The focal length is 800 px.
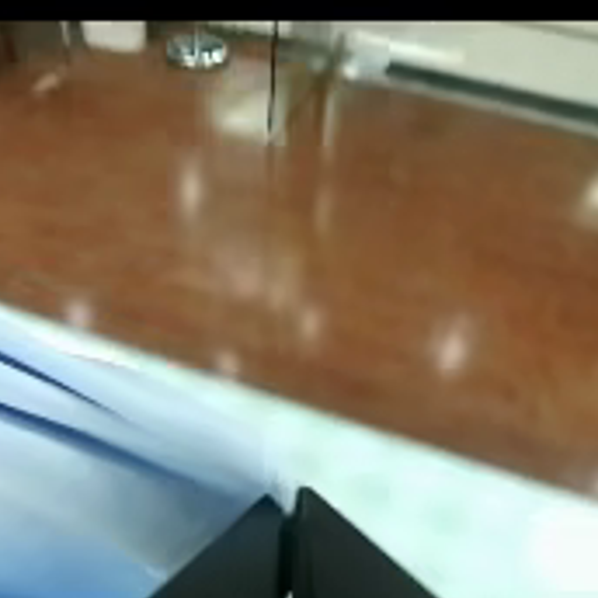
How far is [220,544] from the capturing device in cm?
15.4

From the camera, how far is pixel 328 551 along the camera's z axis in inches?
5.98

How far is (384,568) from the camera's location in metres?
0.144

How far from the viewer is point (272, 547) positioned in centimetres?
15.4
